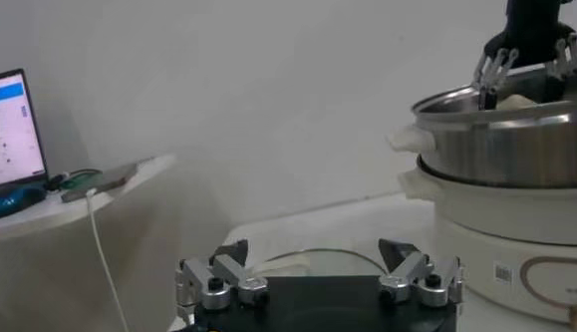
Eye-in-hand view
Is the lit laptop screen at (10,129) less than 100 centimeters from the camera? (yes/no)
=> yes
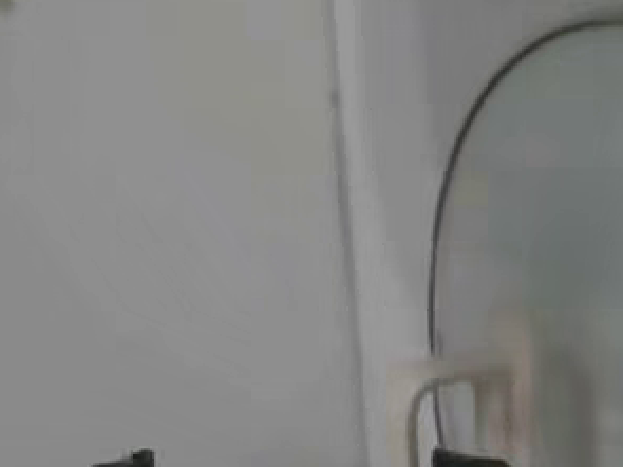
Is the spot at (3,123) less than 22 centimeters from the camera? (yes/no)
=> no
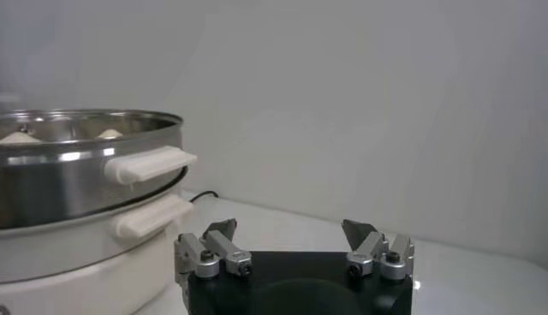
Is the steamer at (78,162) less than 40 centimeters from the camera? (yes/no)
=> yes
